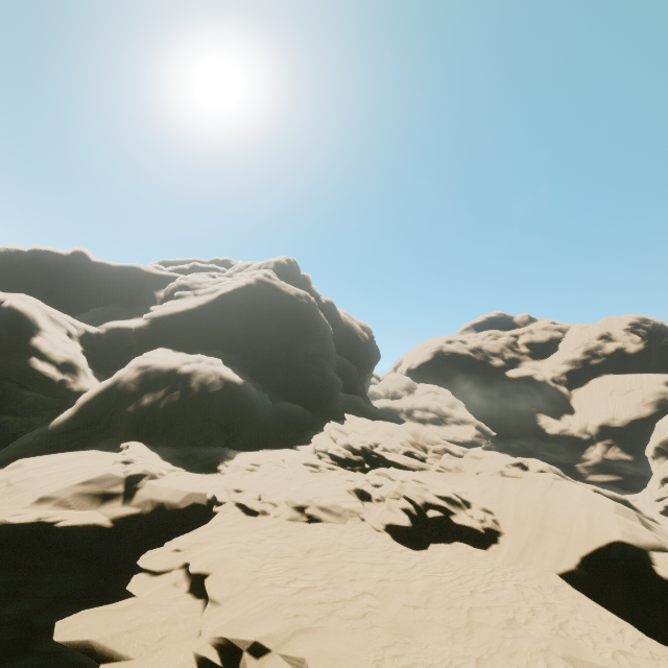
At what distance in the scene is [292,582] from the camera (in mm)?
7223

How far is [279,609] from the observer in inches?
237

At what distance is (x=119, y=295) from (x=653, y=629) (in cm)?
5366

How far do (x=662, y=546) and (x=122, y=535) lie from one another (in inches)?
746

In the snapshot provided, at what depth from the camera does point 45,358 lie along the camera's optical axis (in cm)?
2269

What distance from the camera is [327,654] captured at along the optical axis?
4543mm

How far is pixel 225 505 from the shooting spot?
46.8 feet

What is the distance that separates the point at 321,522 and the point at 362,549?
235 centimetres

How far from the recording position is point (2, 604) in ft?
41.2

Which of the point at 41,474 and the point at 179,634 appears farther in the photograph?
the point at 41,474

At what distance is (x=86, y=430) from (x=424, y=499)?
21.2m

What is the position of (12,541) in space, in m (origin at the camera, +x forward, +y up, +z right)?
(12.74, -7.90, -12.28)

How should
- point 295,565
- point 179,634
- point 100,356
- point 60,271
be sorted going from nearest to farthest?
1. point 179,634
2. point 295,565
3. point 100,356
4. point 60,271

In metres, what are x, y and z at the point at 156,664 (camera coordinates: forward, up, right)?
(5.12, -5.07, -2.73)

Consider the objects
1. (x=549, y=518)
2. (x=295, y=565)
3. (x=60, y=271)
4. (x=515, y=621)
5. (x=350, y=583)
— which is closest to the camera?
(x=515, y=621)

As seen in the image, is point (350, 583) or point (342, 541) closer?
point (350, 583)

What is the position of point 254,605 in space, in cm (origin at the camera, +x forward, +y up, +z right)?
(621, -506, -148)

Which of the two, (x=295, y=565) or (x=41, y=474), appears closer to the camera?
(x=295, y=565)

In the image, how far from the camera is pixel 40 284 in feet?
141

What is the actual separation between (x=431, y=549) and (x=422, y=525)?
131 cm

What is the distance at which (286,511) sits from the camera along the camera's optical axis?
12.6m

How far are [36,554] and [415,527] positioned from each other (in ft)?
49.4

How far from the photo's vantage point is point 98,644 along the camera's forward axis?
5.27 metres
